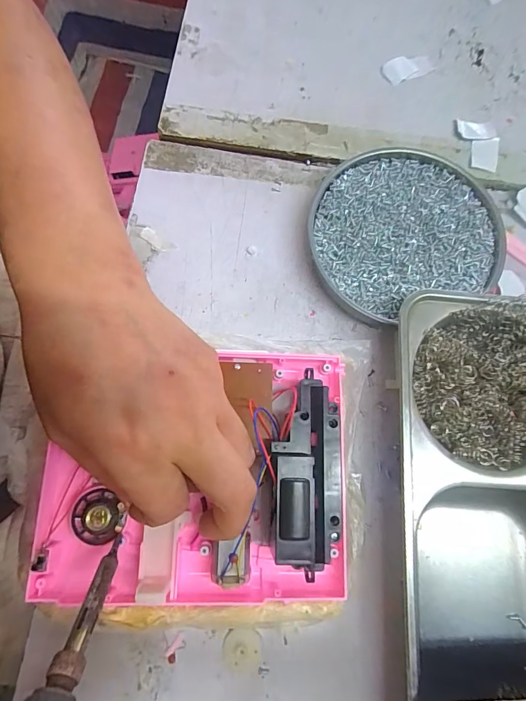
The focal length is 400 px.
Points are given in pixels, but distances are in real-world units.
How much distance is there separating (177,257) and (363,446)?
0.19m

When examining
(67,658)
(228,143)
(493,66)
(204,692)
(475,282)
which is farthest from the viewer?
(493,66)

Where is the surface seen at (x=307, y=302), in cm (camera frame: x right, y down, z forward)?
(3.3, -3.5, 28.9)

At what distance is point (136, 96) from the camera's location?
3.841ft

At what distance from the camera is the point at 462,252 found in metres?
0.28

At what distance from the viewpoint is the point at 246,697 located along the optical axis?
0.23m

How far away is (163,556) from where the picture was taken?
0.689 feet

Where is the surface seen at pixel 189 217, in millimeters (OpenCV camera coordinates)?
(-56, -101, 302)

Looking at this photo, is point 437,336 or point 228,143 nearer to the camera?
point 437,336

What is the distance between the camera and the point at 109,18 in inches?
40.08

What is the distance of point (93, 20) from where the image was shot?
3.379 ft

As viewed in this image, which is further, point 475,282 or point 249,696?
point 475,282

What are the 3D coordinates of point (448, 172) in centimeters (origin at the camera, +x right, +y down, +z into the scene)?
(13.8, -13.3, 29.4)

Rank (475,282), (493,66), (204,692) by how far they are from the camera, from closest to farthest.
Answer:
(204,692) < (475,282) < (493,66)

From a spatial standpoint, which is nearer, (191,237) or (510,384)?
(510,384)

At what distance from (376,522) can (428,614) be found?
0.187ft

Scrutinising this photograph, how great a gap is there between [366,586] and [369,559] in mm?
16

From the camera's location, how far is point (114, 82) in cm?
114.9

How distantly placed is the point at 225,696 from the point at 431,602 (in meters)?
0.13

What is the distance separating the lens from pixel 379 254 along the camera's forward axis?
0.29 m

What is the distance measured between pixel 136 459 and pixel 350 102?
0.32 metres

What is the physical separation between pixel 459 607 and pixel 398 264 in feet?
0.73

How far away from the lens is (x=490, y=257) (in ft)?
0.91
